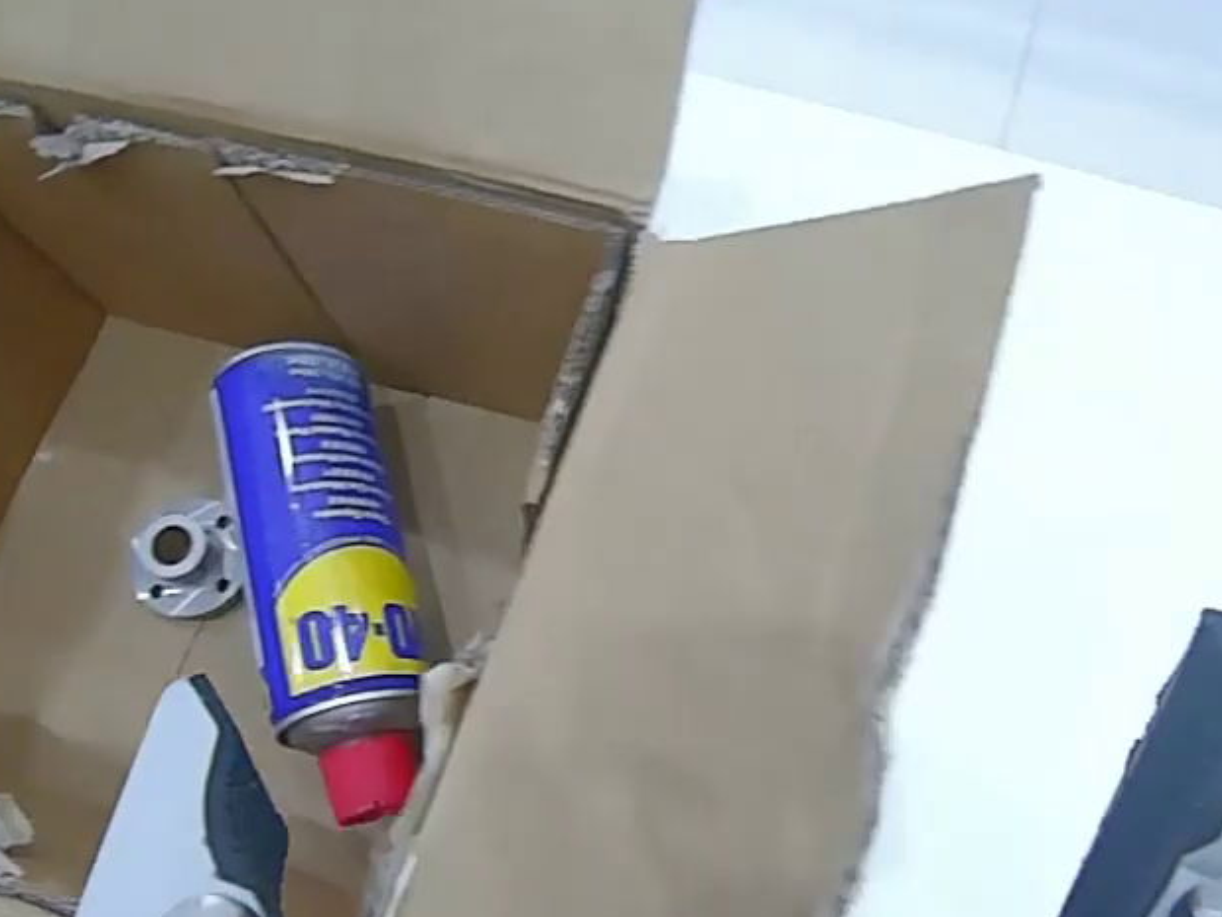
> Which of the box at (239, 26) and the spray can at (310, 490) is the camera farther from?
The more distant is the spray can.
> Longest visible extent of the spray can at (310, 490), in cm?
I'd guess 19.5 cm.
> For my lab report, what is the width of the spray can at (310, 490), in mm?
It measures about 58 mm.
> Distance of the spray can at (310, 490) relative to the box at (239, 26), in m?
approx 0.163 m
